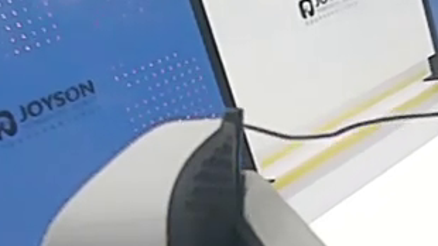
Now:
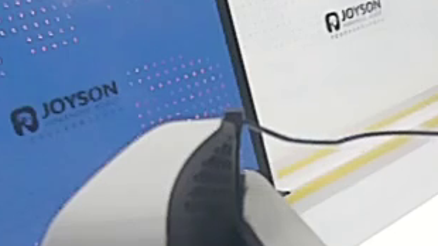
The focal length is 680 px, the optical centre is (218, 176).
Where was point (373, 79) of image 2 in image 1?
[352, 63]
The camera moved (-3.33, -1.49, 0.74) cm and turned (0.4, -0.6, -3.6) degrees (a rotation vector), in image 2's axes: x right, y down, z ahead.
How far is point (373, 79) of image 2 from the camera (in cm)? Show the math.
Same point in image 1: (352, 63)
Lens distortion: small
Corrected for the turn = (352, 63) rotated by (-0.4, 0.6, 3.6) degrees = (366, 76)
Parallax in x = 366 - 373 = -7 px, too small to triangulate
Estimated depth ≈ 308.9 cm
